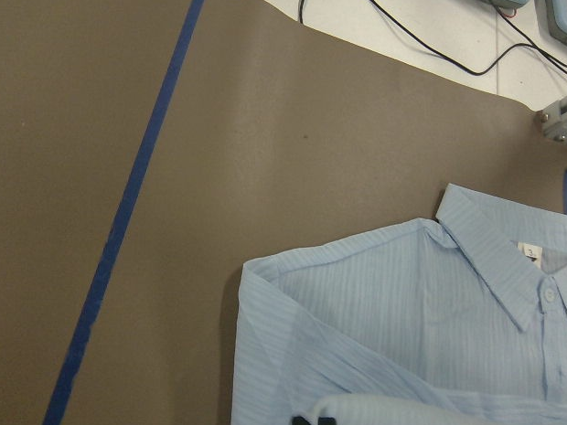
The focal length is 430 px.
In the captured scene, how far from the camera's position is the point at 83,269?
283mm

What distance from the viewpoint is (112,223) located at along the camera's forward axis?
29.8cm

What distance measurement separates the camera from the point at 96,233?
293mm

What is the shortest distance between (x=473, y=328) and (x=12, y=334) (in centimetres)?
33.5

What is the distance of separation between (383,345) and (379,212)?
0.108 metres

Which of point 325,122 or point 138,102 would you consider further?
point 325,122

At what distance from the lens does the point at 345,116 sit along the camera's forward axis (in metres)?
0.382

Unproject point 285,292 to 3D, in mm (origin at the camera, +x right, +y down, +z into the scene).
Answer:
(2, 59, 314)

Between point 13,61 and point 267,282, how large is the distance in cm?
24.9

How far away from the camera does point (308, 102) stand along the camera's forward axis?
1.231ft

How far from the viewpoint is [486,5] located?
653 millimetres

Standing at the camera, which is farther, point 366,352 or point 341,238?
point 341,238

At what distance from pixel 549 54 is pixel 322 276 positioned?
0.581m

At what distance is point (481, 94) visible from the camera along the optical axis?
437 millimetres

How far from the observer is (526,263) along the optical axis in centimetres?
38.4

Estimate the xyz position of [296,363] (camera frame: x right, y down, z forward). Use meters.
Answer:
(0.009, 0.106, 0.298)

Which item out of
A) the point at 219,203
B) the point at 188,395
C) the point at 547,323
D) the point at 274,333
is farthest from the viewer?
the point at 547,323

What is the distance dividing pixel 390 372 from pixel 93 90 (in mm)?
309

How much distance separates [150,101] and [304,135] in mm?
128

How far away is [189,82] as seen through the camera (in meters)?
0.349

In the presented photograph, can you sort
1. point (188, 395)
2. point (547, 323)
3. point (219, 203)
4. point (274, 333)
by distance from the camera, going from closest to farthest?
point (188, 395) < point (274, 333) < point (219, 203) < point (547, 323)

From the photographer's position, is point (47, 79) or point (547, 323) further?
point (547, 323)

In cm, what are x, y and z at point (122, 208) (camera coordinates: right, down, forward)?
(-11.4, -0.3, 30.2)
